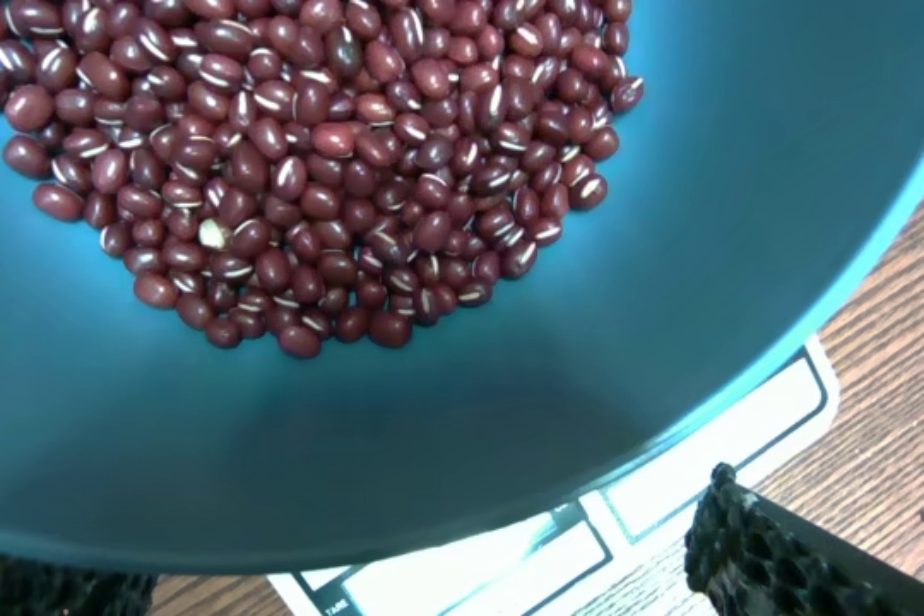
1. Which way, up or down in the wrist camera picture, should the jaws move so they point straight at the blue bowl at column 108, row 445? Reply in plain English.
Shift up, then it points at the blue bowl.
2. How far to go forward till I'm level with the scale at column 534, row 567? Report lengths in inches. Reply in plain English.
1.1 inches from the fingertips.
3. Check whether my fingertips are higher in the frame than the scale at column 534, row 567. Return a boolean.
True.
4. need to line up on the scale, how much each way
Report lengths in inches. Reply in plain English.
Shift it 1.0 inches right and 2.0 inches down.
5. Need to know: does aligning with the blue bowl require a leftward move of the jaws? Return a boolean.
true
